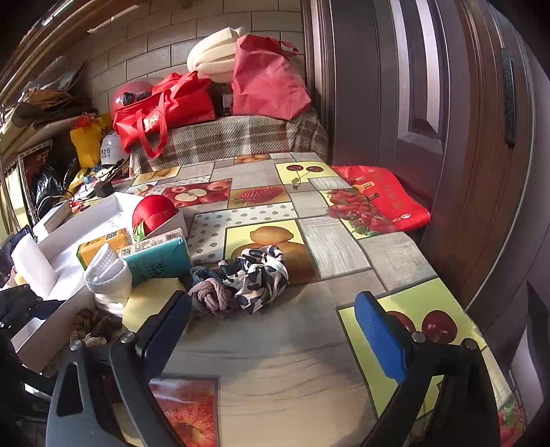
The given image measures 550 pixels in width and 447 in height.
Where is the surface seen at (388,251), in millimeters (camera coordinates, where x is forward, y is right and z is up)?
(219, 134, -21)

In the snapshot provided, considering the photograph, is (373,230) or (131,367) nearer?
(131,367)

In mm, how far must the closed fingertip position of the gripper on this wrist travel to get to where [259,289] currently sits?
42

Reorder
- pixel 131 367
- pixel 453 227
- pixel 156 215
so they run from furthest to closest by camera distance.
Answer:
pixel 453 227
pixel 156 215
pixel 131 367

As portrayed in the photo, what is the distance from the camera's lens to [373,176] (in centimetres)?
61.9

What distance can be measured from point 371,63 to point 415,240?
0.610 metres

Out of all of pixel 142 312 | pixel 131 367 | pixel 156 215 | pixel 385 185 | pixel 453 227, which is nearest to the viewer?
pixel 131 367

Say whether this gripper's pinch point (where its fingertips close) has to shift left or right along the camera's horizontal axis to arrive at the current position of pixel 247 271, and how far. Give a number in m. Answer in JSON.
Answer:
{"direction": "left", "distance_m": 0.022}

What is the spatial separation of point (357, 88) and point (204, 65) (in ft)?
1.811

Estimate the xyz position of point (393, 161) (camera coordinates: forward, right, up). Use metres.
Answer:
(0.595, 0.400, 0.237)

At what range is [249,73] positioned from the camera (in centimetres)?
54.2

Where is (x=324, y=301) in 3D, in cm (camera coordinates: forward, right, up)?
(18.1, 4.7, -6.2)

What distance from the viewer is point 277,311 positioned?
177 mm

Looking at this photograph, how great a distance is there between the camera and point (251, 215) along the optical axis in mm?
317

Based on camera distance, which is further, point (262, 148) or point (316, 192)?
point (262, 148)

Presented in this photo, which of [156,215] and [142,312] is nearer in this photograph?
[142,312]

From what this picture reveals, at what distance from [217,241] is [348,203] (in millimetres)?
210

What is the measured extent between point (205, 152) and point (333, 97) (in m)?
0.480

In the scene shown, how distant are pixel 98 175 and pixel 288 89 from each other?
2.841 feet

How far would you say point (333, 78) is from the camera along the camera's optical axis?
0.550m

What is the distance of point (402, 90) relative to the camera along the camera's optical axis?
44.5 cm

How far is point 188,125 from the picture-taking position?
629 millimetres

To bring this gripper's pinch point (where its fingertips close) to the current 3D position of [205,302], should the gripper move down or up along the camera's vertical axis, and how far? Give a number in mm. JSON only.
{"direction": "down", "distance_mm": 20}

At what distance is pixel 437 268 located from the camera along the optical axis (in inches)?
16.24

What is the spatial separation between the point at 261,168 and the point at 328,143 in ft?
1.138

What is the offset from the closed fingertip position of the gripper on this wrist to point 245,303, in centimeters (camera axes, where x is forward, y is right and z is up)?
(3.3, -2.3, -1.9)

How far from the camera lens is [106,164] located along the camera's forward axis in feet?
2.314
